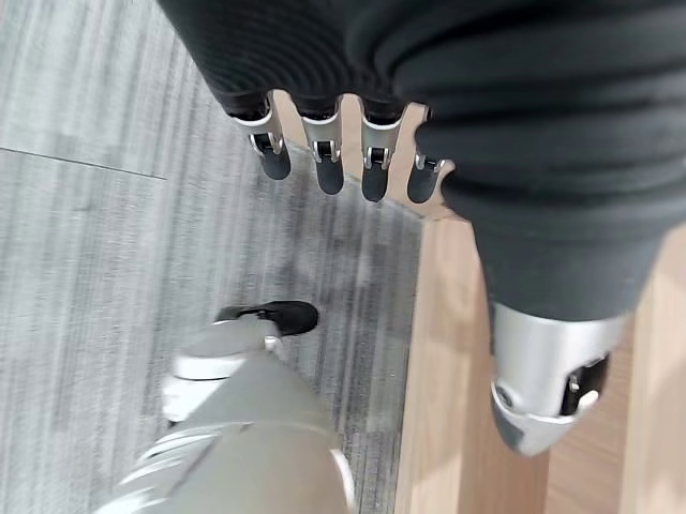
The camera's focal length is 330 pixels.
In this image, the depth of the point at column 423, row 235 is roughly 73.7 centimeters.
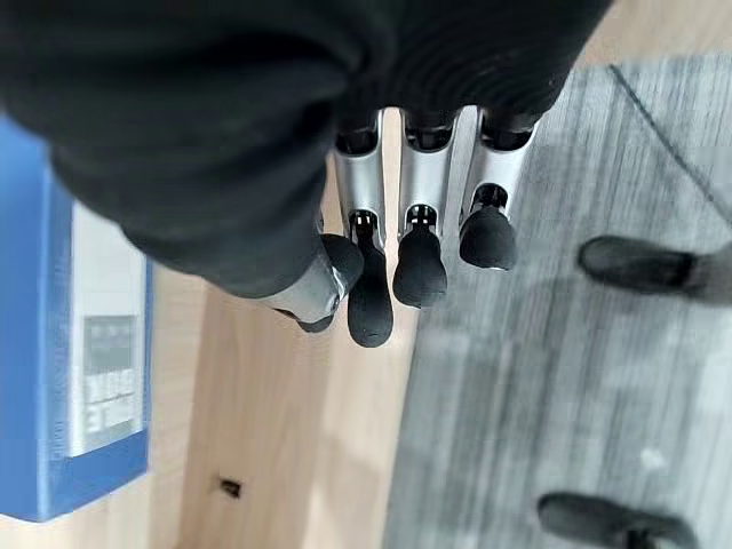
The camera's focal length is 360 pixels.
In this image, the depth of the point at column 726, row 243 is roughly 44.6 centimeters.
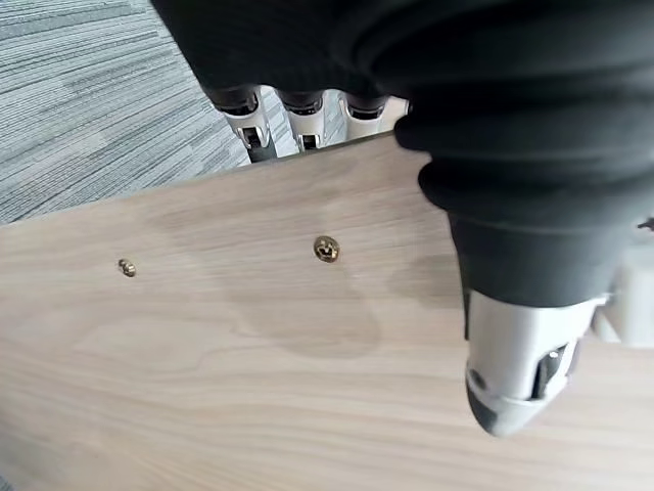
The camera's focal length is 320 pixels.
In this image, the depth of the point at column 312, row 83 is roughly 8.3 centimeters.
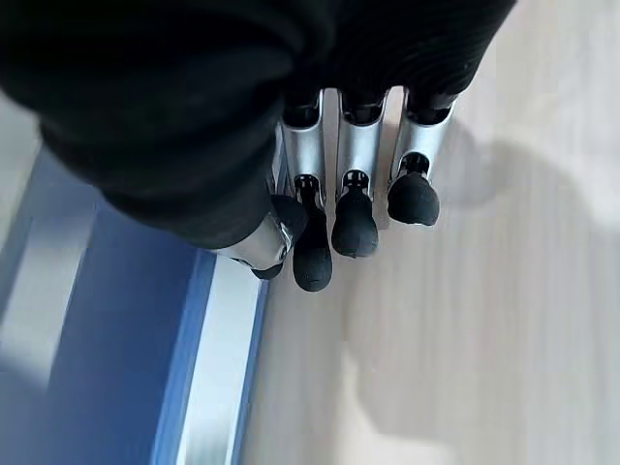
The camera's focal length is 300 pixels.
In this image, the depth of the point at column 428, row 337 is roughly 13.4 centimeters.
